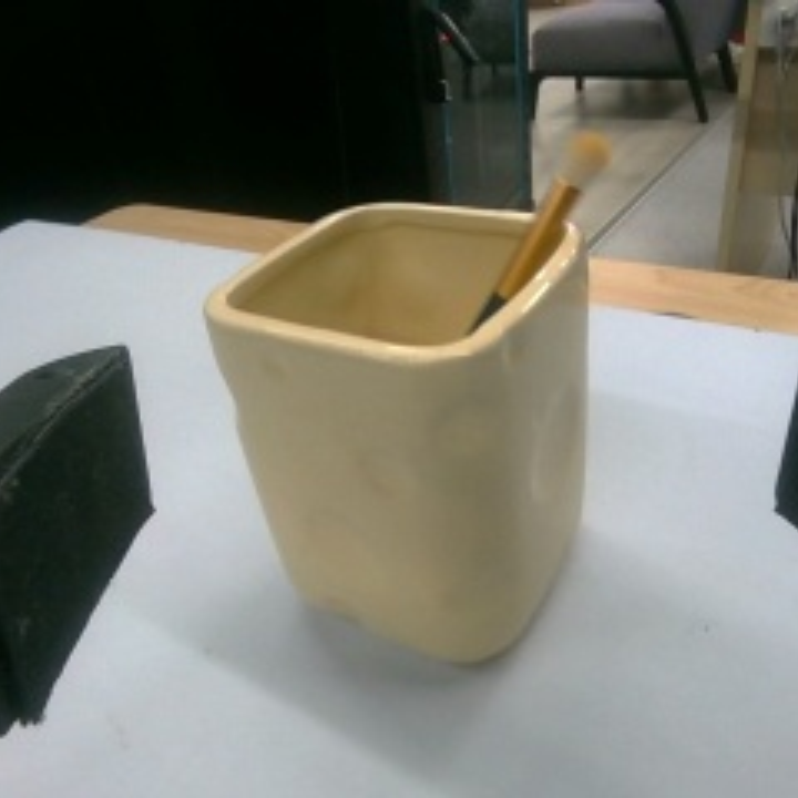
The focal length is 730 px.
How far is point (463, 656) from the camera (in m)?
0.208
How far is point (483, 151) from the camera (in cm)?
187.4
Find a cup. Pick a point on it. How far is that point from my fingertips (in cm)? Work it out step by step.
Where the fingertips would meet: at (468, 440), depth ≈ 11.2 cm
Cup: at (413, 413), depth ≈ 15.9 cm
Forward = object depth - fingertip depth = 15.9 - 11.2 = 4.7 cm
Right of the fingertips ≈ -0.8 cm
Down from the fingertips ≈ -0.3 cm
Straight-line distance = sqrt(forward^2 + right^2 + down^2) = sqrt(4.7^2 + (-0.8)^2 + (-0.3)^2) = 4.8 cm
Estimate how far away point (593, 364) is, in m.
0.344
